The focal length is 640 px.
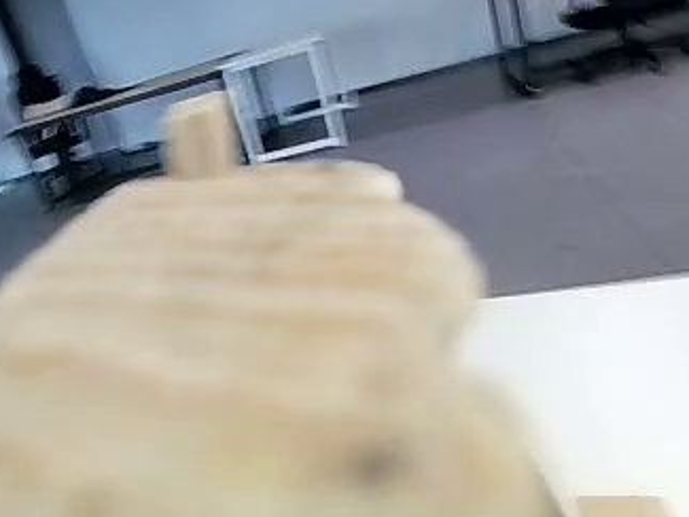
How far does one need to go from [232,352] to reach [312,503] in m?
0.019

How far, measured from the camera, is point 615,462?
1.052ft

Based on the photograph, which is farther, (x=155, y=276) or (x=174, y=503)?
(x=155, y=276)

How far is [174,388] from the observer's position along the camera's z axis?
0.068m

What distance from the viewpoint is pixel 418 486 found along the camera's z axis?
65 millimetres

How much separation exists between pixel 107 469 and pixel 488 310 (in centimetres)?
40.4

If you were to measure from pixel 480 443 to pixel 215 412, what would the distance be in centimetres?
2.8

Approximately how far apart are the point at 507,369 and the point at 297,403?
1.117ft

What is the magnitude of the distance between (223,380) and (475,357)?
35.6 cm

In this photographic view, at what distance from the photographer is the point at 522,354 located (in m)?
0.401

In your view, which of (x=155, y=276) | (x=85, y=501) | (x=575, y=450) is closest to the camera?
(x=85, y=501)

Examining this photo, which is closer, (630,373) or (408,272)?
(408,272)

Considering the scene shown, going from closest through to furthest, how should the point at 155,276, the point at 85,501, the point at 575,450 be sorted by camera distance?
the point at 85,501, the point at 155,276, the point at 575,450

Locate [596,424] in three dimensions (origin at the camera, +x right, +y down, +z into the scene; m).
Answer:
(0.121, 0.080, 0.344)

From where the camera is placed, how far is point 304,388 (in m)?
0.072

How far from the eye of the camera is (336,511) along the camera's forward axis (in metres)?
0.063

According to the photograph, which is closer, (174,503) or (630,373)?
(174,503)

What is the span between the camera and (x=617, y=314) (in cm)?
40.9

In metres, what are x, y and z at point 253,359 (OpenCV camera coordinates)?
(-0.010, 0.011, 0.073)

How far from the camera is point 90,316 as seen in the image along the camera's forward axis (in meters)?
0.075

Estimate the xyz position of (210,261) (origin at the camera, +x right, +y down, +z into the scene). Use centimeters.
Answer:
(-1.8, 0.0, 8.5)

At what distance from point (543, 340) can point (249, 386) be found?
36.1 centimetres

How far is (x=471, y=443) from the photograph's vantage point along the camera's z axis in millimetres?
72
